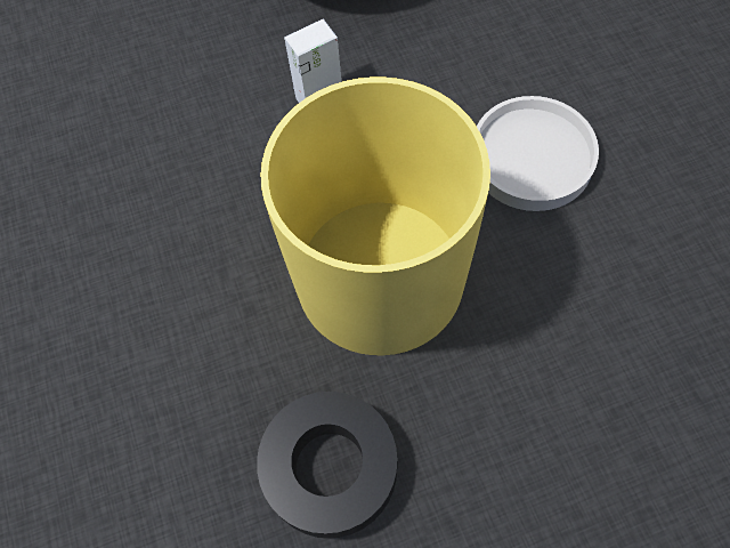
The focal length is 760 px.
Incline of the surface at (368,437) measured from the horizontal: 0°
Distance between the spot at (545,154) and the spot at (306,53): 6 inches
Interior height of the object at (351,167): 4 inches
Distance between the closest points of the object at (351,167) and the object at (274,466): 1 inch
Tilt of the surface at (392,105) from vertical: 1°
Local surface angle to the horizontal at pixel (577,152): 0°
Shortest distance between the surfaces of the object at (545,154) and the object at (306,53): 3 inches
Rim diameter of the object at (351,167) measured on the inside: 3 inches
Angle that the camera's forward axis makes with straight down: 25°
